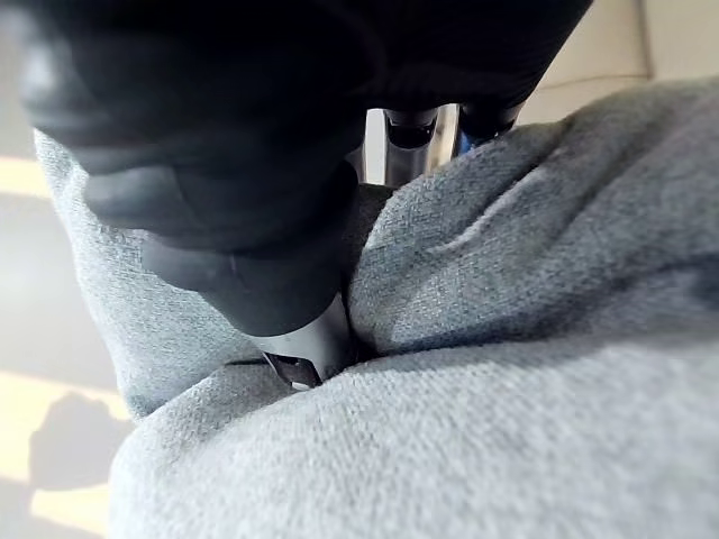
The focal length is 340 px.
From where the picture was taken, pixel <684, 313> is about 5.3 cm away.
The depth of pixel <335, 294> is 7.2 cm.
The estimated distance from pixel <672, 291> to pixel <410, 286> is 4.2 cm.
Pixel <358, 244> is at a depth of 7.1 cm.
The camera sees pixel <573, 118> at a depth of 6.8 cm.
